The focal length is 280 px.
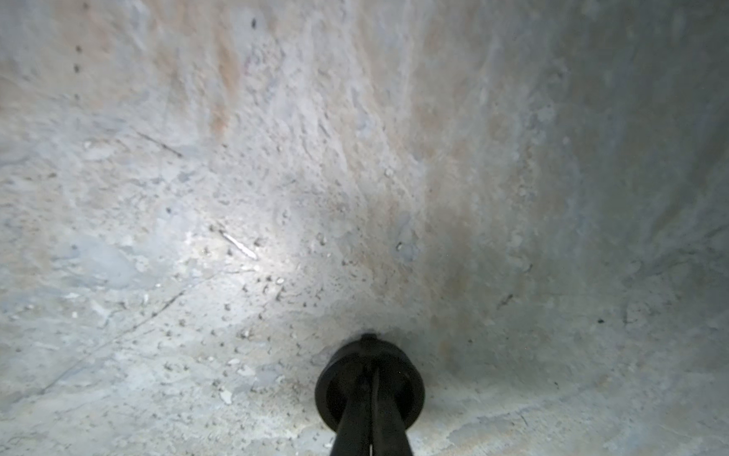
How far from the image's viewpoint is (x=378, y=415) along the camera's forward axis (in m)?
0.075

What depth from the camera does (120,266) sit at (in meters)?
0.087

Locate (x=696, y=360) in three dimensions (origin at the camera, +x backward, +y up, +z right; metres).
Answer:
(-0.105, -0.047, 0.125)

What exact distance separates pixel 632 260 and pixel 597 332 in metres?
0.027

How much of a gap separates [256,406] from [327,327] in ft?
0.133

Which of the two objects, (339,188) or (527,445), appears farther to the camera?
(527,445)

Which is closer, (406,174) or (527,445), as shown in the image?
(406,174)

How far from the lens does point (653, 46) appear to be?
0.077 meters

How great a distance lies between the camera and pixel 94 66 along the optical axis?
0.073m

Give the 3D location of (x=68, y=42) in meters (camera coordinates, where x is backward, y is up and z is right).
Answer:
(-0.072, 0.044, -0.075)

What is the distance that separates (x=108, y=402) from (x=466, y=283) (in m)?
0.131

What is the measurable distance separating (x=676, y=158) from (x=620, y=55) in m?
0.036

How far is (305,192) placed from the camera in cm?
8.4

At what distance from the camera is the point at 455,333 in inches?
3.85

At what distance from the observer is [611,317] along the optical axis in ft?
0.325

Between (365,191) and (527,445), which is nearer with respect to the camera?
(365,191)

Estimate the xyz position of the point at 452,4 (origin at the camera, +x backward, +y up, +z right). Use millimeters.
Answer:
(-73, 53, 23)

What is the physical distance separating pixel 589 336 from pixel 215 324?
13.1 centimetres

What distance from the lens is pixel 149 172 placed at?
0.081 m

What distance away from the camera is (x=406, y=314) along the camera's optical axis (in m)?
0.095

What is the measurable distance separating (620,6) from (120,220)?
0.150 m
